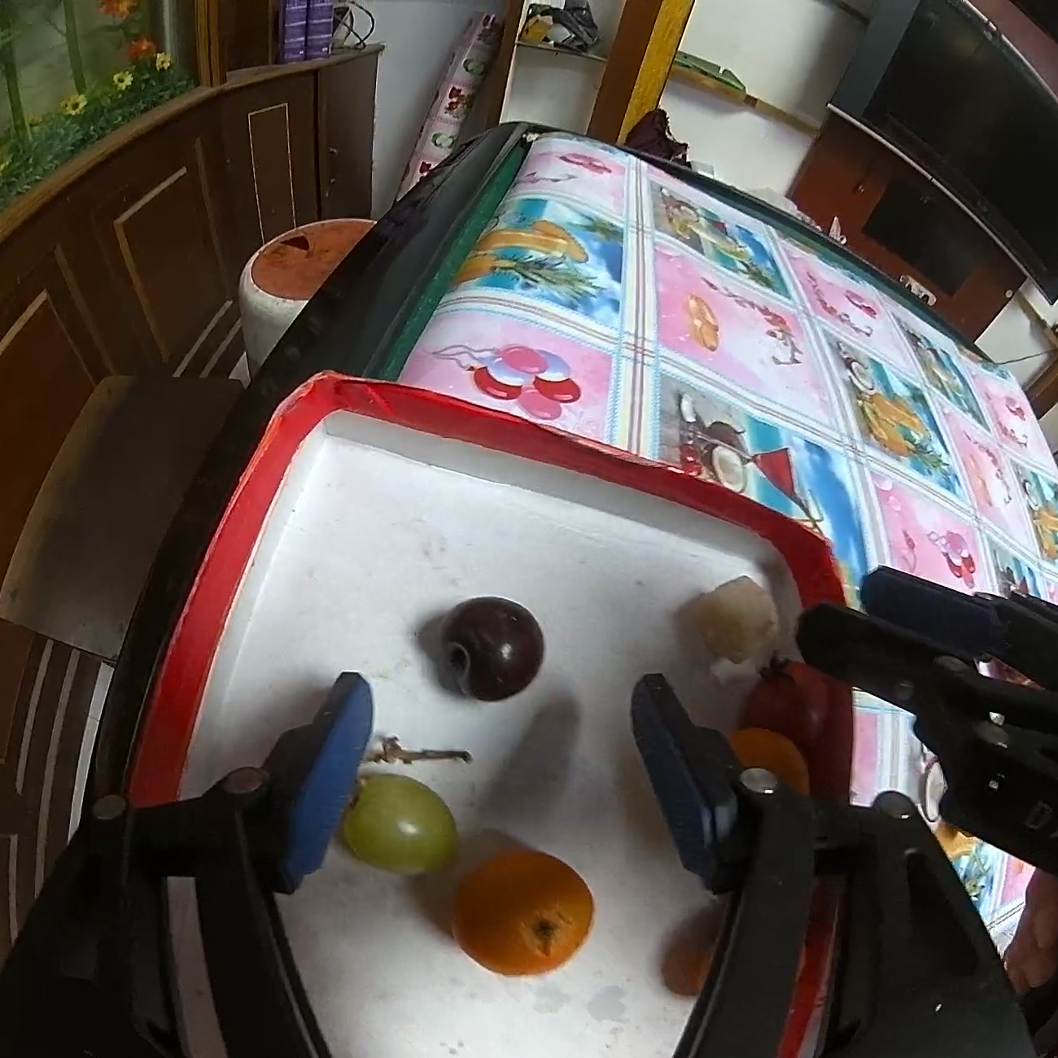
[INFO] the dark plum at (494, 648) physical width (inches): 1.0
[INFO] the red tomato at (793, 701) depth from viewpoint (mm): 132
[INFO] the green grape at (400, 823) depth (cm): 10.0
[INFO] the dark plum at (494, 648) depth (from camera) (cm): 12.2
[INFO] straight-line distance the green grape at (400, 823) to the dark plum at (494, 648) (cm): 4.8
